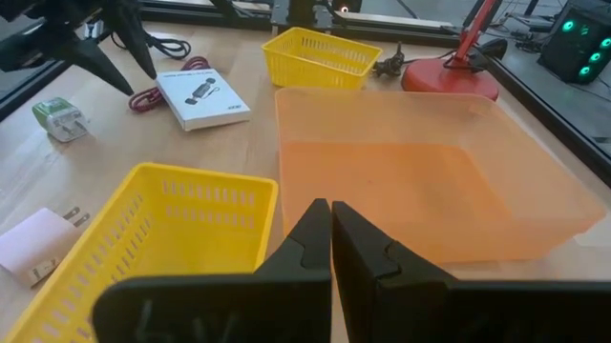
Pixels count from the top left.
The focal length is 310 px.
> Compute the norm of the vector from the yellow plastic baskets @ [162, 237] to the spot at [587, 182].
a. 47.3 centimeters b. 99.0 centimeters
a
> Is the spot at [84, 248] nearer than 10 centimeters to the camera or not?
a. Yes b. No
b
> does the yellow plastic baskets @ [162, 237] sit closer to the lens than the translucent orange plastic bin @ [429, 181] does
a. No b. Yes
b
